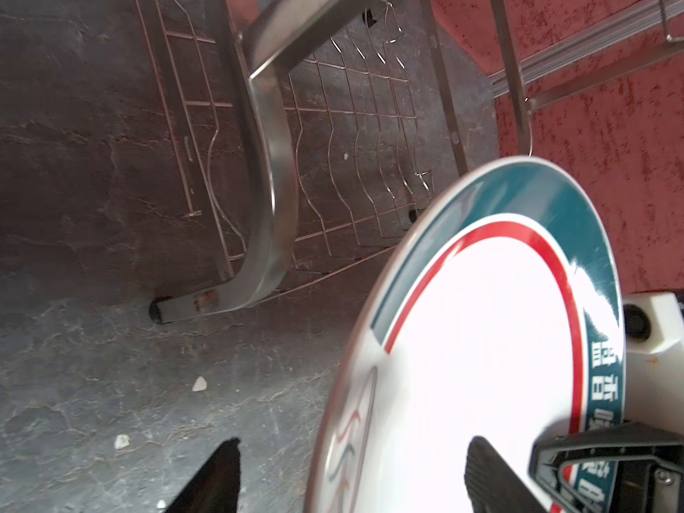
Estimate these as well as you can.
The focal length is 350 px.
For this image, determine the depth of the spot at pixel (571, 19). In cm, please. It's 62.4 centimetres away.
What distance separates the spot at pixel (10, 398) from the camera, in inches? Around 6.8 inches.
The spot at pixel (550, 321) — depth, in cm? That's 17.1 centimetres.
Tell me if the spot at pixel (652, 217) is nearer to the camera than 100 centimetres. yes
